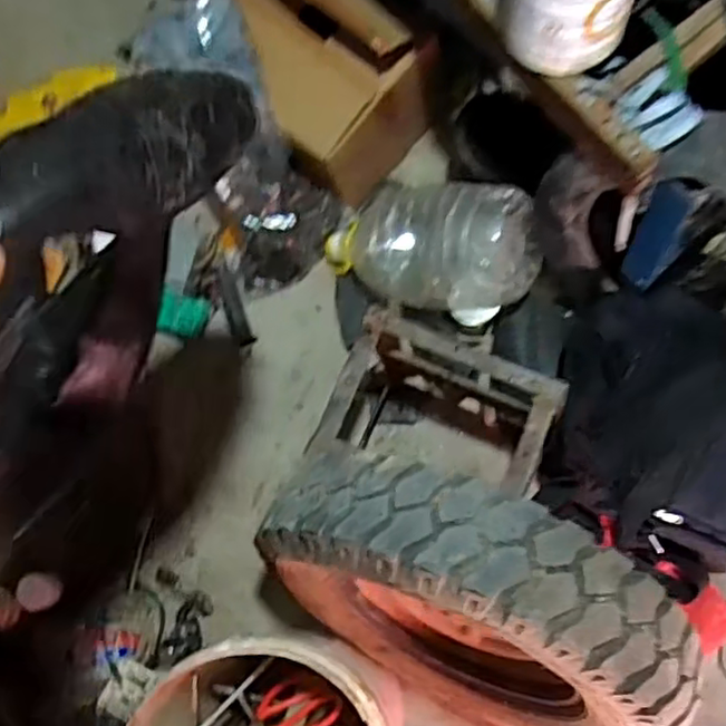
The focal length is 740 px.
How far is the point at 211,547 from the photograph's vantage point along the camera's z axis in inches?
47.33

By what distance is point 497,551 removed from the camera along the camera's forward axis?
2.059ft

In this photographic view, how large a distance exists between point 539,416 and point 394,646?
393 mm

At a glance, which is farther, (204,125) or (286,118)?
(286,118)

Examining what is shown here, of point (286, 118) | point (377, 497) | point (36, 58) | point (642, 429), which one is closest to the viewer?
point (377, 497)

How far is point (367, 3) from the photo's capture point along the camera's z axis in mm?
1081

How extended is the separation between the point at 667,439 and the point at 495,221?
36.7 centimetres

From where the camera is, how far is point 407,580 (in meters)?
0.651

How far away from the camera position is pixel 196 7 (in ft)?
3.506

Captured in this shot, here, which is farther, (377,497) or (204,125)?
(377,497)

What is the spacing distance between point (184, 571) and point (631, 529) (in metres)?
0.701

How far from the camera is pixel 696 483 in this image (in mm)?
954

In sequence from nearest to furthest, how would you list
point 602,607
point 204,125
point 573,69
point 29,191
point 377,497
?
point 29,191
point 204,125
point 602,607
point 377,497
point 573,69

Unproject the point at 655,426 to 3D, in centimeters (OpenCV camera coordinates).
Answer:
(38.6, 8.6, 94.9)

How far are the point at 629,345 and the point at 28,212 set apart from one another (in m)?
0.847

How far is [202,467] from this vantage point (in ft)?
4.076

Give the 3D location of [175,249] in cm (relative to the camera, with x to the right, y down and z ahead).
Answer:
(-30.5, -17.9, 130.2)

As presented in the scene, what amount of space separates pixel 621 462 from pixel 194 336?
71.3 cm

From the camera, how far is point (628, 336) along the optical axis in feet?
3.385

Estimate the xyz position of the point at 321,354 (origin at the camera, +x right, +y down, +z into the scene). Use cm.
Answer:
(-6.3, -0.8, 122.8)

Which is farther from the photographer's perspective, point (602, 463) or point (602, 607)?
point (602, 463)

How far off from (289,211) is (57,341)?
0.501 m

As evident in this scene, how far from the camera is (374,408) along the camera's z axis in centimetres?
117.8
